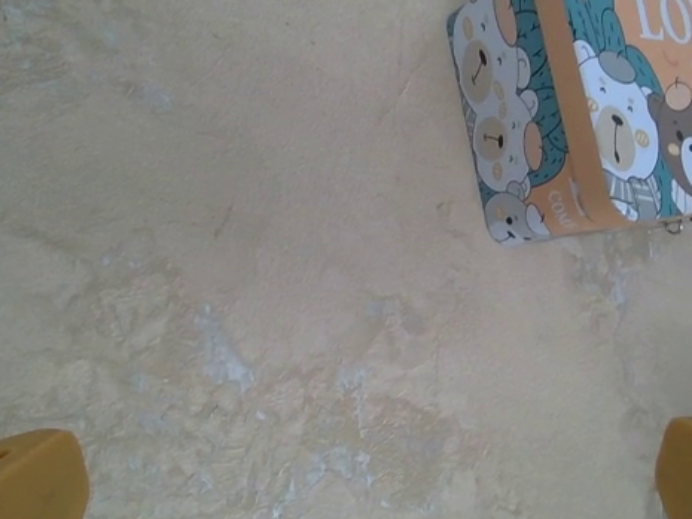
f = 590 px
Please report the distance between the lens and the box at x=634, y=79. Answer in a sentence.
It's roughly 23.9 centimeters from the lens.

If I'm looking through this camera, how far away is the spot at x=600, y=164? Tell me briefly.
Approximately 22.1 centimeters.

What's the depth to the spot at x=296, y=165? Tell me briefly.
Roughly 24.2 centimeters from the viewpoint.

